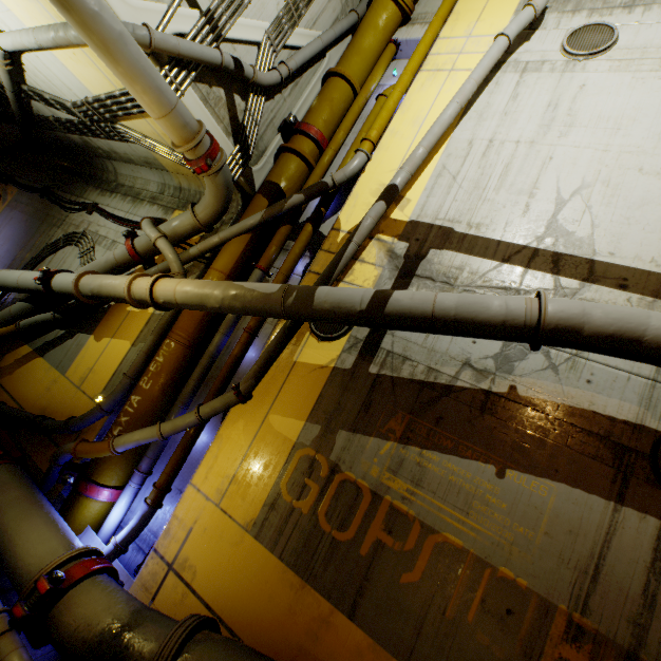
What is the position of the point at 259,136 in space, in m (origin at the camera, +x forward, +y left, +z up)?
(7.08, 1.49, 4.07)

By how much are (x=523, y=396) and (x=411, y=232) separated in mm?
3060

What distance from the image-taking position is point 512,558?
373cm

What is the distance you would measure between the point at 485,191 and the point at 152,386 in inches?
261

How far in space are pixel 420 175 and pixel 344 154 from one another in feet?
7.53

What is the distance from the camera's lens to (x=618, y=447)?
3.76 metres

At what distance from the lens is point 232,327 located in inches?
254

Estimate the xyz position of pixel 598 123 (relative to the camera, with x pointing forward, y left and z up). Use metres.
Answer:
(5.24, -4.19, 3.24)

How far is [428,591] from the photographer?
3880 millimetres

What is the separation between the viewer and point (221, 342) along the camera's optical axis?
20.9 ft

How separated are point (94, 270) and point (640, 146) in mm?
9364

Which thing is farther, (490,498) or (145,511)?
(145,511)

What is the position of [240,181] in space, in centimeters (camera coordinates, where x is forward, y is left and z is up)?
(704, 188, 312)

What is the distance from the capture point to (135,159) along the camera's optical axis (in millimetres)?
8471

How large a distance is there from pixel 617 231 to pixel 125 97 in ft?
26.0

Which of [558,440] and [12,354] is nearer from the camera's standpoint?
[558,440]

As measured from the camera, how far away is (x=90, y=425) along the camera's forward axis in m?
6.42

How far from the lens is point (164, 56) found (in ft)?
16.6

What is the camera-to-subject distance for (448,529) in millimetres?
4026

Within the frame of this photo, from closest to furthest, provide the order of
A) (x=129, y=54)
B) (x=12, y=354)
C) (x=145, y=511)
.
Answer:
(x=129, y=54) < (x=145, y=511) < (x=12, y=354)

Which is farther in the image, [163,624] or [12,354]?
[12,354]

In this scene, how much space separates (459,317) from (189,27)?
5.97 metres

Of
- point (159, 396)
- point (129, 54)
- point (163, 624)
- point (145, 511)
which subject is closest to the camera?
point (163, 624)
